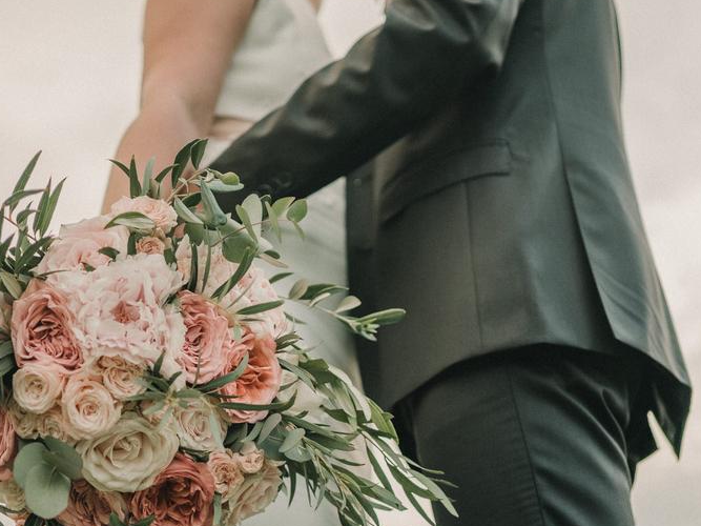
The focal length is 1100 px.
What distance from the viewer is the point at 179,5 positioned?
9.97 ft

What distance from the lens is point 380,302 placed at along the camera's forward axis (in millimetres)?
2610

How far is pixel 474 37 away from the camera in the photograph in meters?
2.43

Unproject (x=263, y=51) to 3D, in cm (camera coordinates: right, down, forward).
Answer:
(-25, -61, 314)

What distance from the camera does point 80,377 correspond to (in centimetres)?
170

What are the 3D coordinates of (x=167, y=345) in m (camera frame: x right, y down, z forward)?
(-0.29, 0.13, 1.74)

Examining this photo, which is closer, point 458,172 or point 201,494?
point 201,494

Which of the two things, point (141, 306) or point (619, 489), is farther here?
point (619, 489)

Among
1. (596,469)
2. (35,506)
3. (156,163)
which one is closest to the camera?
(35,506)

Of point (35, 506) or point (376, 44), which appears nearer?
point (35, 506)

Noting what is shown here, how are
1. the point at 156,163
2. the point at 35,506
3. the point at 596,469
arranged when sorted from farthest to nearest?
the point at 156,163
the point at 596,469
the point at 35,506

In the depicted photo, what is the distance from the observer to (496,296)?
2.28 meters

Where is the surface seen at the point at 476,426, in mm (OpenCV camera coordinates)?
(245, 318, 2181)

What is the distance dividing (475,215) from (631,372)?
0.47m

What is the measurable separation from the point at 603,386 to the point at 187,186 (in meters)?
0.94

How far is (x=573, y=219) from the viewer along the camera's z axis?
7.99 ft

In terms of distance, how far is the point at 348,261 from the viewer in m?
2.93

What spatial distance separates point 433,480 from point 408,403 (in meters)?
0.39

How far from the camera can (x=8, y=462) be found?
5.62 ft

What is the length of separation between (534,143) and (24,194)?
1.21 meters

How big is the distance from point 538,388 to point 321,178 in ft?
2.09

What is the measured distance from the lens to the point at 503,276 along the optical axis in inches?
90.7

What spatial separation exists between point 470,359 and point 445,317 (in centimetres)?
13
